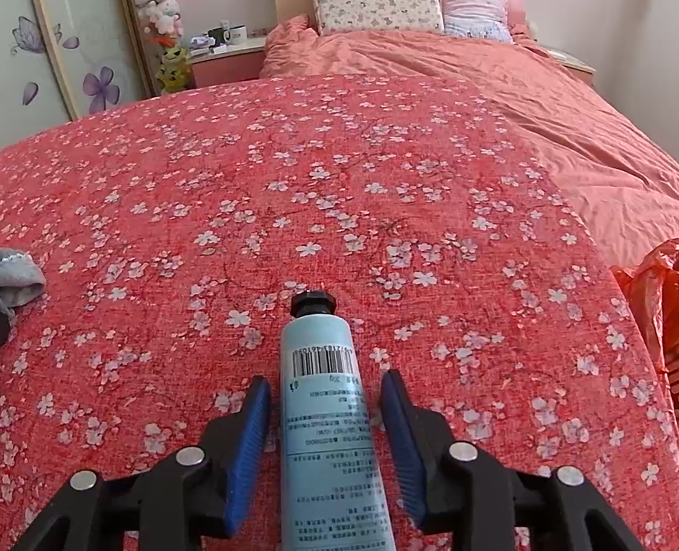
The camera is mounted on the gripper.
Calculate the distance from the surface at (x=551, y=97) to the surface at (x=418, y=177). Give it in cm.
122.0
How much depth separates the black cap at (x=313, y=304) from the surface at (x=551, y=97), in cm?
89.7
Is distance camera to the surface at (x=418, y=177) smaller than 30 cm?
Yes.
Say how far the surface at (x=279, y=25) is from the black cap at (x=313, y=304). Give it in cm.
185.7
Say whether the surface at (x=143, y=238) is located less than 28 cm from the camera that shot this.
Yes.
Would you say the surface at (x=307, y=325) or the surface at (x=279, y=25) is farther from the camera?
surface at (x=279, y=25)
